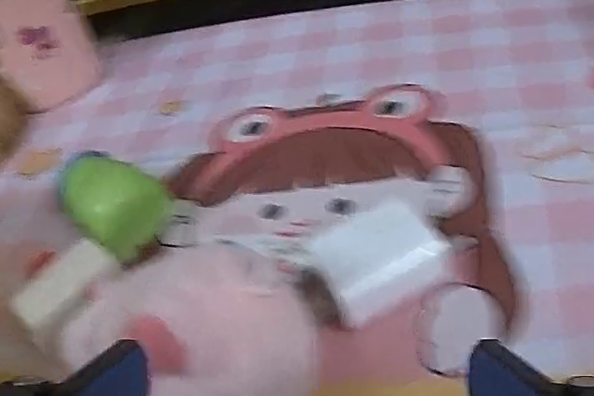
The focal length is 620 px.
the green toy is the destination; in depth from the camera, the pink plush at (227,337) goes farther
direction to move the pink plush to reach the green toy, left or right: left
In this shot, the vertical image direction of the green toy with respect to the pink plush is up.
